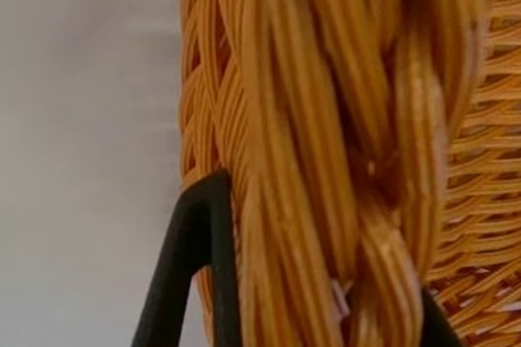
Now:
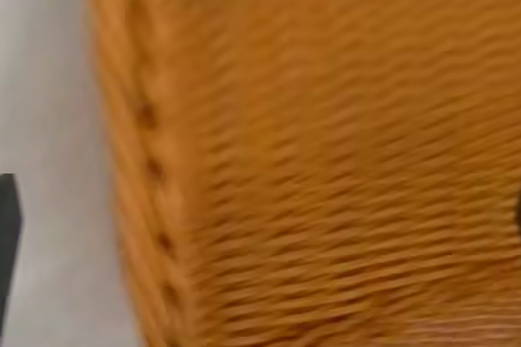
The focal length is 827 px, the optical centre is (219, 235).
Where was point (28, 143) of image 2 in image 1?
out of view
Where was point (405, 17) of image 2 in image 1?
out of view
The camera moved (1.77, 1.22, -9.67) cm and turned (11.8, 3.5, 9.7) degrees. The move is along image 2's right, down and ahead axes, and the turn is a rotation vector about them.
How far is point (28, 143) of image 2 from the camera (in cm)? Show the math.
Match in image 1: out of view, so can't triangulate
Depth ≈ 23.2 cm
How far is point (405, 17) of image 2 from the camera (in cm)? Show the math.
Match in image 1: out of view, so can't triangulate
Depth ≈ 28.8 cm
